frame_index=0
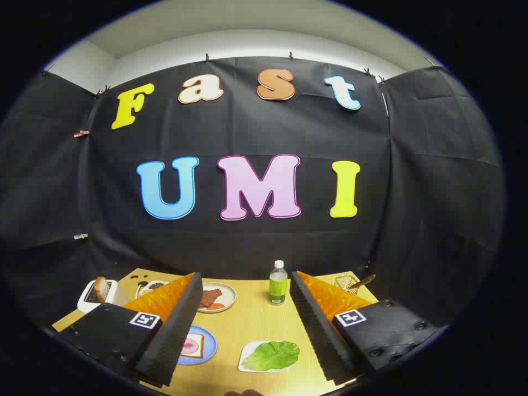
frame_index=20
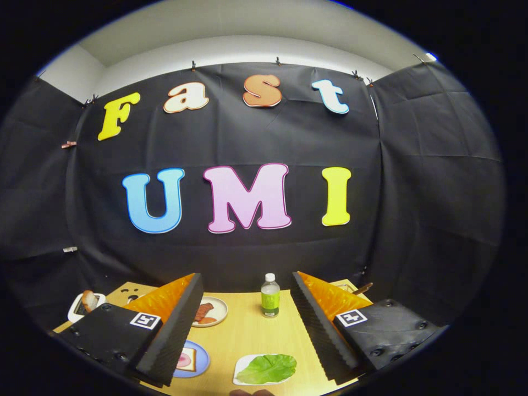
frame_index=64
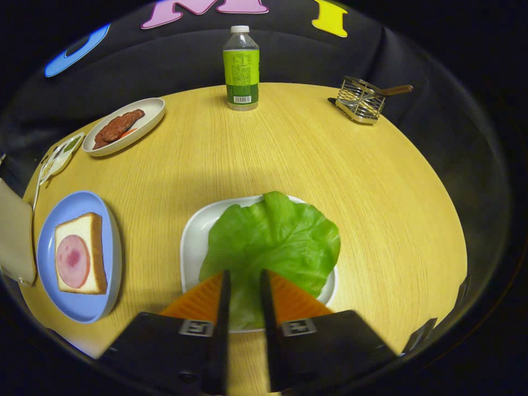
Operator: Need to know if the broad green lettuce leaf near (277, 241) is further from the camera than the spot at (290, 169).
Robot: no
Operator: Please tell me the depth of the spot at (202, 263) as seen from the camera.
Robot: about 14.3 cm
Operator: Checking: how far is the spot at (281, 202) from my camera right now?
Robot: about 16.7 cm
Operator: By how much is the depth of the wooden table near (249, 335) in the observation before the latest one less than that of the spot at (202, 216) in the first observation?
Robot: 38.2 cm
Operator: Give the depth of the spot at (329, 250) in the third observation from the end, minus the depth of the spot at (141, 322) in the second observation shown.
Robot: 80.2 cm
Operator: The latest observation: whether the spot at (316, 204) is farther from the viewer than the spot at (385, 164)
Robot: no
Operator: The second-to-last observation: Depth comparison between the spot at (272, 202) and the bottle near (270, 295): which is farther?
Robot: the spot at (272, 202)
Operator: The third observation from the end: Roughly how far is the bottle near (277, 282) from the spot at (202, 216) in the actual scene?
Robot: about 47.0 cm
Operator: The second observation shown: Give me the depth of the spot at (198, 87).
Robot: about 73.3 cm
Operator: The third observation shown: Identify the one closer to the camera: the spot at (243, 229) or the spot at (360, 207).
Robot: the spot at (243, 229)
